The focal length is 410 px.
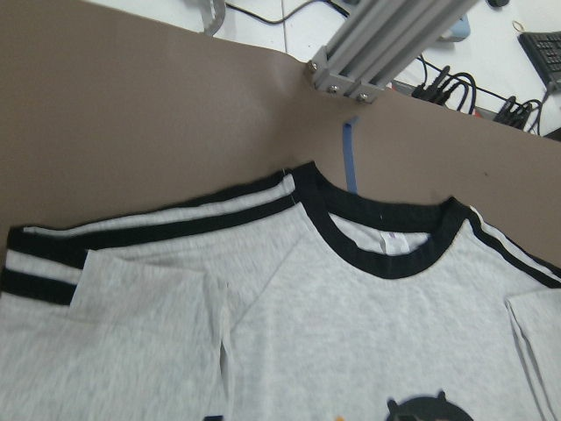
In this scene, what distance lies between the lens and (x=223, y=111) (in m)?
0.317

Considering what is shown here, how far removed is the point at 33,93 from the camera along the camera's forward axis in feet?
0.843

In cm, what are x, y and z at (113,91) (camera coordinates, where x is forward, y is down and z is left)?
(28.2, -8.4, 11.6)

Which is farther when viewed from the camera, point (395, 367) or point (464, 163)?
point (464, 163)

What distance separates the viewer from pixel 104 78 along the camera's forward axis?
282 millimetres

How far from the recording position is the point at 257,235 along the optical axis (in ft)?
0.949

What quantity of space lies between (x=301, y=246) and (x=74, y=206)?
0.153 metres

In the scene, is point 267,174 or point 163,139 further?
point 267,174

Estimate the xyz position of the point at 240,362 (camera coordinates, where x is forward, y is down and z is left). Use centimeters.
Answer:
(25.2, 9.3, 2.5)

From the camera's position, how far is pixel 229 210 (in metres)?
0.286

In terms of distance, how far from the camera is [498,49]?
775 mm

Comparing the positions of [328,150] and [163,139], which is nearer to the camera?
[163,139]

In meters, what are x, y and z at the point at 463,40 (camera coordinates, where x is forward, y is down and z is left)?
(0.728, -0.308, -0.326)

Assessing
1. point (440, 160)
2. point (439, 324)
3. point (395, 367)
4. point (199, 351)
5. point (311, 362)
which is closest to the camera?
point (199, 351)

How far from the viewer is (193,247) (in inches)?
10.46

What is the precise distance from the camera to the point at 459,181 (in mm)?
420

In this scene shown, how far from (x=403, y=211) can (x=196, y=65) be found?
8.43 inches

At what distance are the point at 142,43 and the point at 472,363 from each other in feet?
1.199

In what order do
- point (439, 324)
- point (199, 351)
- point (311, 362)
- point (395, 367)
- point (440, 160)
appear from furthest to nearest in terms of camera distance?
point (440, 160)
point (439, 324)
point (395, 367)
point (311, 362)
point (199, 351)

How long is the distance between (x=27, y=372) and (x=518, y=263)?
16.49 inches

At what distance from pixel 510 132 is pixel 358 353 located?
0.367 metres

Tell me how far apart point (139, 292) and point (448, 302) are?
9.97 inches

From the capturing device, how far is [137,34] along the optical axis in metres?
0.307
